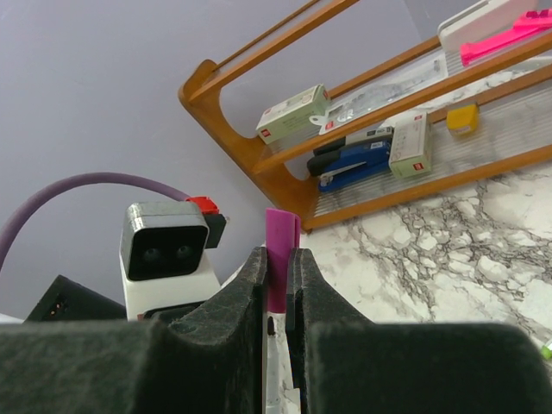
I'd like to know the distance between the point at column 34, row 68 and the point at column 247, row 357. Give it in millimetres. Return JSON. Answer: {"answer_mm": 625}
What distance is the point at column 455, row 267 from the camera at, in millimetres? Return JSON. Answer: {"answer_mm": 422}
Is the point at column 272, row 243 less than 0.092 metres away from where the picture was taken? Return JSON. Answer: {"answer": false}
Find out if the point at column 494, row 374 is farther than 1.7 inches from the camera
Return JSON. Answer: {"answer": false}
